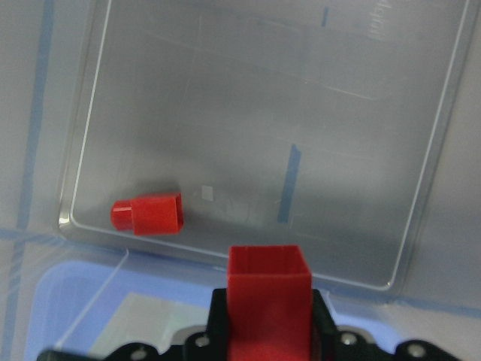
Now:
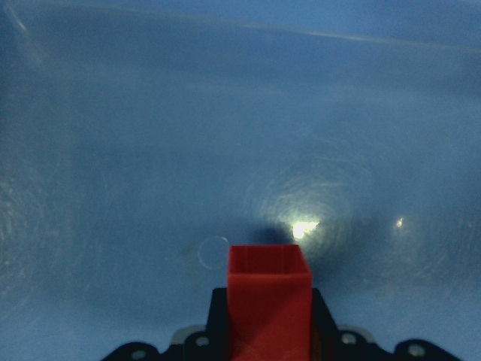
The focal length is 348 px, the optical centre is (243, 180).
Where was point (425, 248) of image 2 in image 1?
out of view
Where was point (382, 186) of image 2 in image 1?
out of view
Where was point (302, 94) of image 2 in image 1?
hidden
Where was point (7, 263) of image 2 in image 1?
out of view
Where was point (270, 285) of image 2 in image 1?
moved
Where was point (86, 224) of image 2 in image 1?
out of view
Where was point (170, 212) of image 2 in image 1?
out of view
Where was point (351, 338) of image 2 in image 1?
on the gripper
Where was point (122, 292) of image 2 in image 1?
out of view
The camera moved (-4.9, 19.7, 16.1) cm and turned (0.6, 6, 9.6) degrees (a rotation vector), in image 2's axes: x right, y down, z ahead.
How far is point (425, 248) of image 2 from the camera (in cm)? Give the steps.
Same point in image 1: out of view, so can't triangulate
Depth ≈ 18.7 cm
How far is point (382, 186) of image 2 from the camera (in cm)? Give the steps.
Same point in image 1: out of view, so can't triangulate
Depth ≈ 18.1 cm
